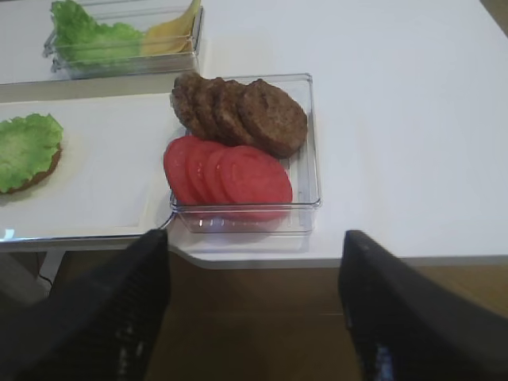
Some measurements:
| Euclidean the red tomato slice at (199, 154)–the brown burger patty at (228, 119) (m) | 0.05 |
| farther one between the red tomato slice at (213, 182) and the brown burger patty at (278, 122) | brown burger patty |
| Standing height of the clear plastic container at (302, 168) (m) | 0.05 |
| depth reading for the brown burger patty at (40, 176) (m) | 0.43 |
